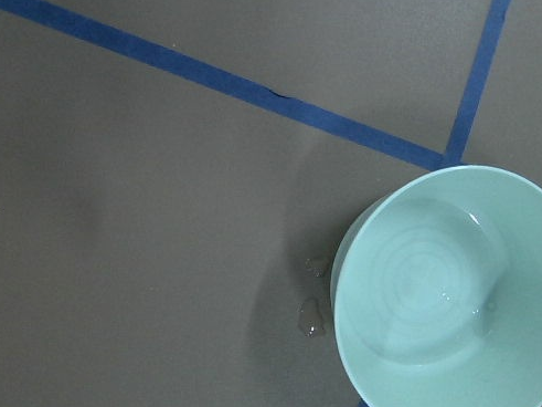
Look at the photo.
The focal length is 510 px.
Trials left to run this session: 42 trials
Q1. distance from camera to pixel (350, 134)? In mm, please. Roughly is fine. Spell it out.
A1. Two hundred forty-nine millimetres

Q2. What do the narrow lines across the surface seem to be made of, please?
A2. Blue adhesive tape

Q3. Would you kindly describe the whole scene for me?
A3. The photo looks down on a plain grey surface with a pale mint-green, round, open bowl at the lower right. Two strips of blue tape meet near the bowl's rim, and a couple of small clear drops of liquid lie on the surface beside it. The rest of the surface is mostly bare.

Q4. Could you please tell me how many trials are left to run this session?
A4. There are 42 trials left to run this session.

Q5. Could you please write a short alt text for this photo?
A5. A pale mint-green bowl sits on a grey surface marked with strips of blue tape.

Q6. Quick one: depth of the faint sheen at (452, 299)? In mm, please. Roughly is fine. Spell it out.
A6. Two hundred fifty-nine millimetres

